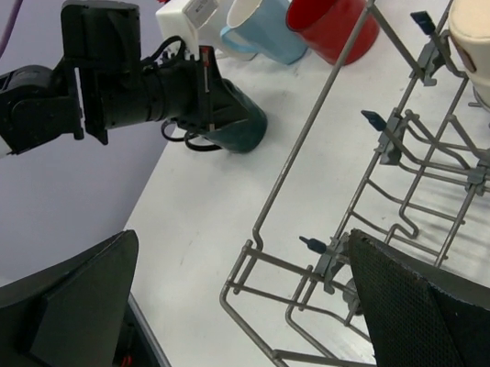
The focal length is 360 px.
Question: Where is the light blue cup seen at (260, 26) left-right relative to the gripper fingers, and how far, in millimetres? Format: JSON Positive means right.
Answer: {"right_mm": 23}

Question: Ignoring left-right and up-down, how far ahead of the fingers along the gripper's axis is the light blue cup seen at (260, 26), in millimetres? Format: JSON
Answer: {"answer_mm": 401}

